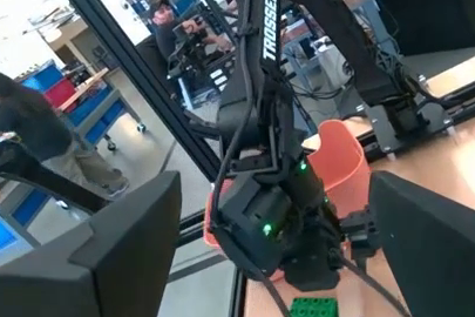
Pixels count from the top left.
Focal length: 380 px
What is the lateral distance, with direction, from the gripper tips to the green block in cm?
Approximately 7.6 centimetres right.
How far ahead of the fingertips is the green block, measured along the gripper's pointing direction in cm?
Approximately 27.2 centimetres.
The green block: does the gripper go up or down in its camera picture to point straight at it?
Looks like down.
